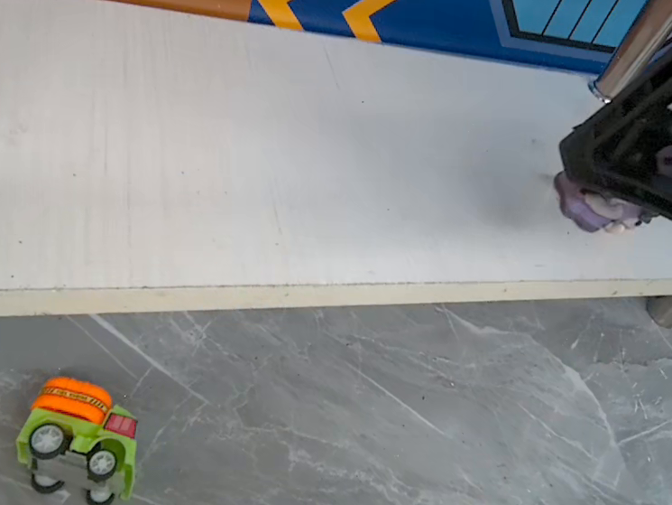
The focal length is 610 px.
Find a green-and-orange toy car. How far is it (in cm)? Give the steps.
Position in the image: (78, 434)
Endpoints: (24, 425), (134, 457)
Size in the image = √((134 - 24)² + (457 - 425)²) = 115 px
Real size ≈ 4.4 cm
Depth = focal length × real size / size in the image = 610 × 4.4 / 115 = 23.3 cm
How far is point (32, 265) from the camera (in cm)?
23.8
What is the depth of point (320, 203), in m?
0.311
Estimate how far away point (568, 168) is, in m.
0.231
